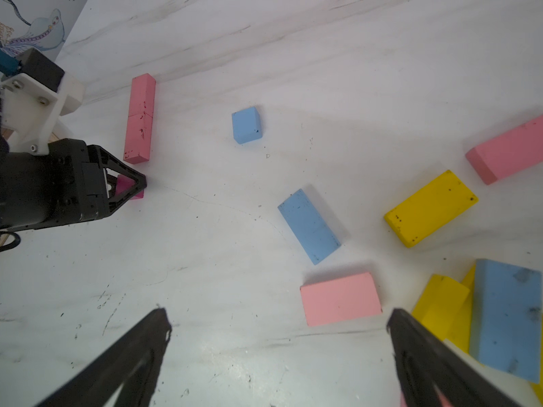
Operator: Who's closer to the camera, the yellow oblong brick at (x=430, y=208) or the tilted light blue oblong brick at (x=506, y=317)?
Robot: tilted light blue oblong brick
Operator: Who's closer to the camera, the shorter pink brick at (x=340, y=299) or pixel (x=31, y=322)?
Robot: shorter pink brick at (x=340, y=299)
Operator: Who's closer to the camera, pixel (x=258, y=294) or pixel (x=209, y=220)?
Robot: pixel (x=258, y=294)
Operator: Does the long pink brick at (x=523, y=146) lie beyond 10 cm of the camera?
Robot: Yes.
